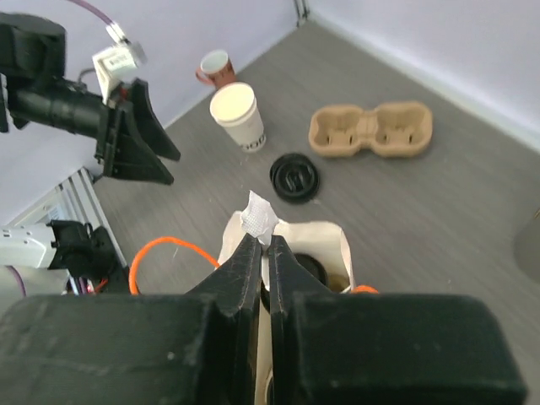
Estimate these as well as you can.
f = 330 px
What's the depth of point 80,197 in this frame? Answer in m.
0.809 metres.

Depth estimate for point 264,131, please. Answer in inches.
29.0 inches.

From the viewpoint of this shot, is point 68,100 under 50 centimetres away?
Yes.

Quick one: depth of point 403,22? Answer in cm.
65.5 centimetres.

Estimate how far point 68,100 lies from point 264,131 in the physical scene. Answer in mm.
414 millimetres.

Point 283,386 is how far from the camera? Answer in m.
0.060 metres.

